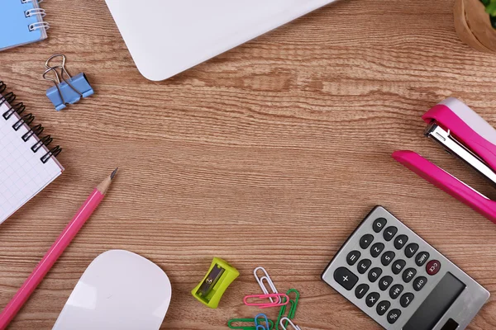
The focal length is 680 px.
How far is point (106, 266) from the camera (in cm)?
41.1
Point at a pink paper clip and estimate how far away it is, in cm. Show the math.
Location: (268, 298)
Edges: (243, 301), (288, 299)
Size in pixels = √((288 − 243)² + (301 − 299)²) = 45 px
Real size ≈ 2.8 cm
Depth = focal length × real size / size in pixels = 680 × 2.8 / 45 = 42.3 cm
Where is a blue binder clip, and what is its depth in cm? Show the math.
Location: (65, 85)
Edges: (47, 59), (78, 101)
Size in pixels = √((78 − 47)² + (101 − 59)²) = 52 px
Real size ≈ 3.1 cm
Depth = focal length × real size / size in pixels = 680 × 3.1 / 52 = 40.5 cm
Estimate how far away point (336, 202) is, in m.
0.42
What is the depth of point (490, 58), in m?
0.41
